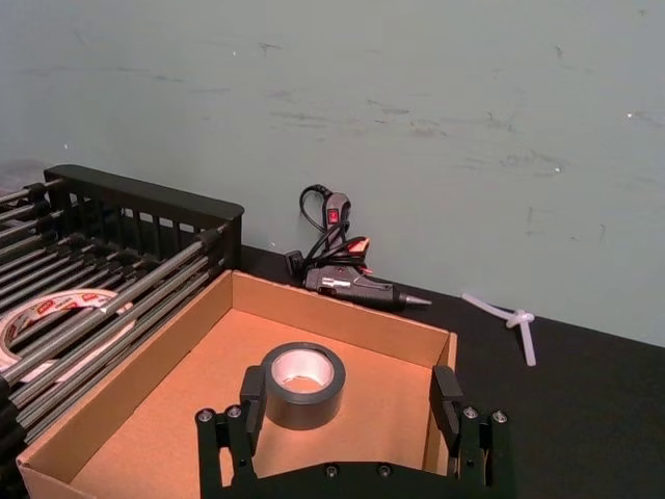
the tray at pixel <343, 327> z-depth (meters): 0.347
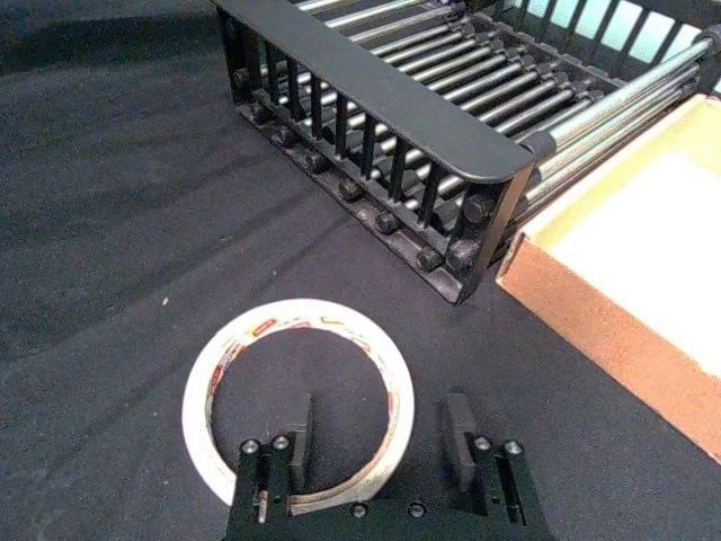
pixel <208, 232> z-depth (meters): 0.246
